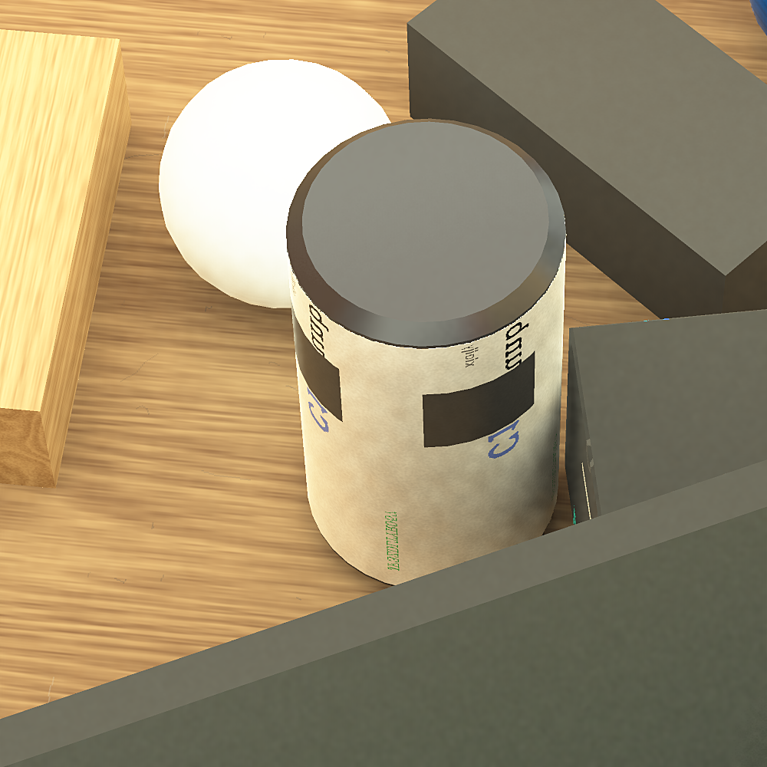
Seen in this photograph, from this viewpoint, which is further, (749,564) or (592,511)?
(592,511)

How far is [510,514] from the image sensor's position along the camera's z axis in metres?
0.863

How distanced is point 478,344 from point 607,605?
3.94 inches

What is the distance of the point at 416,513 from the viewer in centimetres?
85.0

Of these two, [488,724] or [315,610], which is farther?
[315,610]

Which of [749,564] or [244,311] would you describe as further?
[244,311]

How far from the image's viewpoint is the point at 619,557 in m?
0.695

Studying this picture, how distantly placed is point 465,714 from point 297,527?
0.588 feet

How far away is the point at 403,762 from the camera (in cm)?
73.5

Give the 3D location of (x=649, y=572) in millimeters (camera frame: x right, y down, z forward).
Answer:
(55, 39, 706)

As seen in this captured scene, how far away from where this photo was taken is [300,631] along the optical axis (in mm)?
688

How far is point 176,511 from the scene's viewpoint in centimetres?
90.3

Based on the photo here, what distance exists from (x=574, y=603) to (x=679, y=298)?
8.89 inches

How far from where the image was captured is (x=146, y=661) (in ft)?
2.882

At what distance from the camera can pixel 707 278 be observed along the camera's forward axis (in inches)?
35.30

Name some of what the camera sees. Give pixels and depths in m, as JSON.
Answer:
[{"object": "ball", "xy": [253, 168], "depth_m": 0.886}]

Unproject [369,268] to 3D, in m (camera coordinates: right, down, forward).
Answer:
(-0.003, -0.027, 0.795)

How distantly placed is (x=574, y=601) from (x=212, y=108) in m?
0.242
